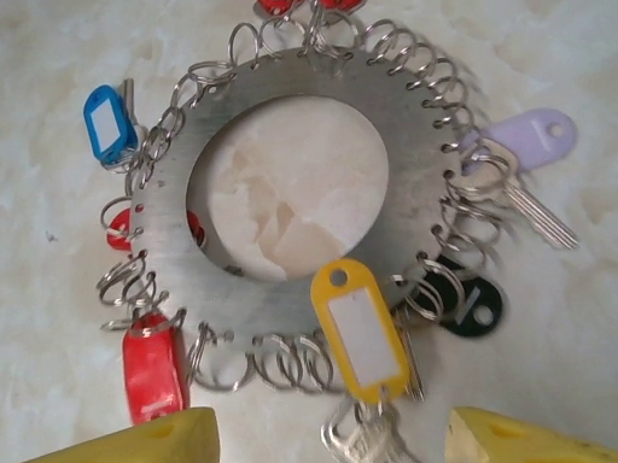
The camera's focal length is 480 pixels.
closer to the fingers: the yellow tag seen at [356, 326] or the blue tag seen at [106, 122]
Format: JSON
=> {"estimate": "yellow tag"}
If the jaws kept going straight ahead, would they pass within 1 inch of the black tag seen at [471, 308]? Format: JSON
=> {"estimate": false}
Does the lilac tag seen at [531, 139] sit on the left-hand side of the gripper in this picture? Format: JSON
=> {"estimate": false}
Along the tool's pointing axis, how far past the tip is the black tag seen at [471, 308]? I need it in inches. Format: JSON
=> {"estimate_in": 2.8}
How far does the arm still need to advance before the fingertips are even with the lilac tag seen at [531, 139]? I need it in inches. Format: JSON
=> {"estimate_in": 4.4}
